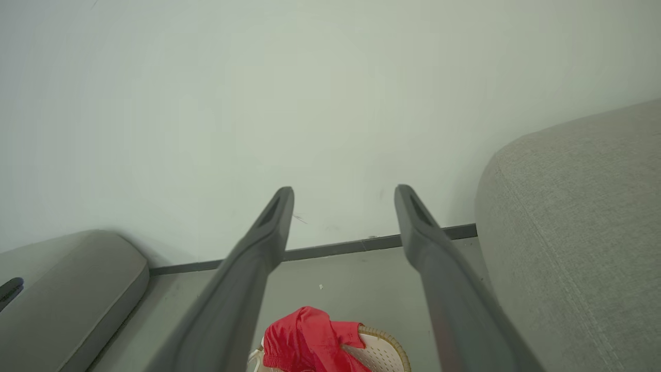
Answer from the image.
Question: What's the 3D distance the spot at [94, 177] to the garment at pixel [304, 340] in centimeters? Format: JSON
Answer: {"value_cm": 85.4}

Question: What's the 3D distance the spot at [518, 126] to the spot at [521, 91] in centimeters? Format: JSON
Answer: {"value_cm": 6.8}

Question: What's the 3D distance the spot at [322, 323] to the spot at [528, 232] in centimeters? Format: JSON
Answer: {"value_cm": 36.2}

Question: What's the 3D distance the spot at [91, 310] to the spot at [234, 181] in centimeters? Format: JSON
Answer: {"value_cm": 65.4}

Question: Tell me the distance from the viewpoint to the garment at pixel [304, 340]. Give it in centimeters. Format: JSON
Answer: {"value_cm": 47.1}

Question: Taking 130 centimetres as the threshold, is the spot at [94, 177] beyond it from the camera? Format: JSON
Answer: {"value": false}

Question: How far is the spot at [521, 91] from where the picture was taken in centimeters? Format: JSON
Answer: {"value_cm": 43.2}

